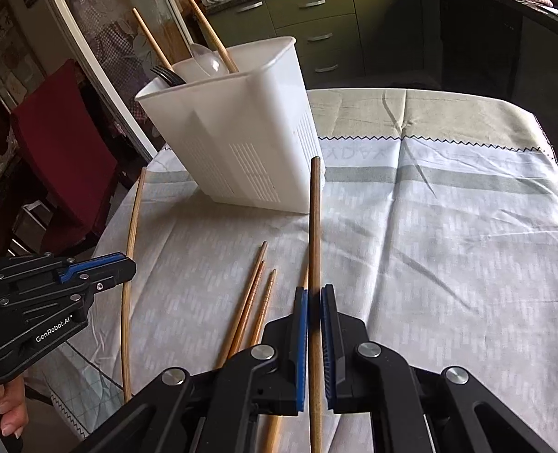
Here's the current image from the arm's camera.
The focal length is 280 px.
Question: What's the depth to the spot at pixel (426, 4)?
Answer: roughly 1.023 metres

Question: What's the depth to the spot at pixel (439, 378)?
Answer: roughly 0.059 metres

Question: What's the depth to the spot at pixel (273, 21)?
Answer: roughly 1.285 metres

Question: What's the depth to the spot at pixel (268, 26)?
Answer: roughly 1.310 metres

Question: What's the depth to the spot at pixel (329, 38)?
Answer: roughly 1.370 metres

